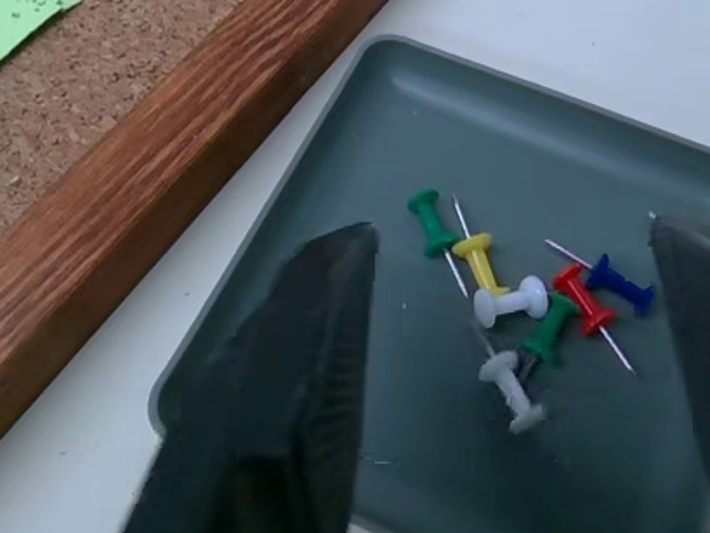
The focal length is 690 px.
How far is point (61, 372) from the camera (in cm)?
11.9
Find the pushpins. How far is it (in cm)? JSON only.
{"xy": [528, 302], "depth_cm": 13.4}
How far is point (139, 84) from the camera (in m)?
0.140
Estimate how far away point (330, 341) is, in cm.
7.0
